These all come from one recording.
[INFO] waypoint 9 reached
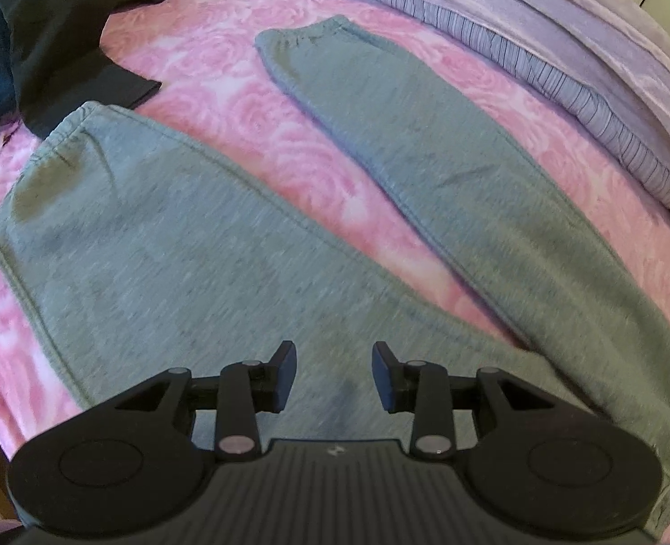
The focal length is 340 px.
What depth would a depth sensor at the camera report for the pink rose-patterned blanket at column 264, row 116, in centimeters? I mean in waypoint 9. 31.4 cm
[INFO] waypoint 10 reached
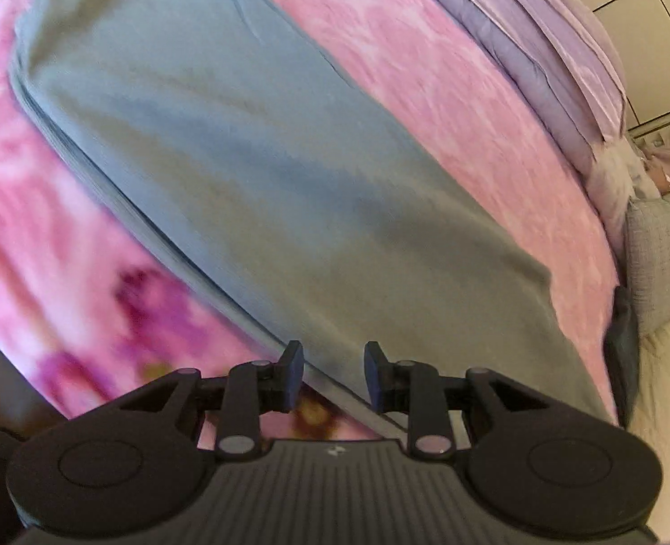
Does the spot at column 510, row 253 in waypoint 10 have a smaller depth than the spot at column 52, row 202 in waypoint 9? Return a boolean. false
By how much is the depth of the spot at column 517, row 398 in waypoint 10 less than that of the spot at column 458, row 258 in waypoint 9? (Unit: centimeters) 19.0 cm
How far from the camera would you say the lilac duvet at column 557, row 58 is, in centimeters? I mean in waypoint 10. 47.0 cm
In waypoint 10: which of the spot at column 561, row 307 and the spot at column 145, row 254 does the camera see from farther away the spot at column 561, row 307
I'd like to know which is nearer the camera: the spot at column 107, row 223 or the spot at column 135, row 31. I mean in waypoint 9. the spot at column 107, row 223
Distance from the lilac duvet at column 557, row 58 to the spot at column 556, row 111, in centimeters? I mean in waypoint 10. 12.6 cm
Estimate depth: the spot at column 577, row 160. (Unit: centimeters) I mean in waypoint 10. 62.7 cm
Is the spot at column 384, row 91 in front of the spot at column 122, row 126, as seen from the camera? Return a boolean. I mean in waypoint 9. false
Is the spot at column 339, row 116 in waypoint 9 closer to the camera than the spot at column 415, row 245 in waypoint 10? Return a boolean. false
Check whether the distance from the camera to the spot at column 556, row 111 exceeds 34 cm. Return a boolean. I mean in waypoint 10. true
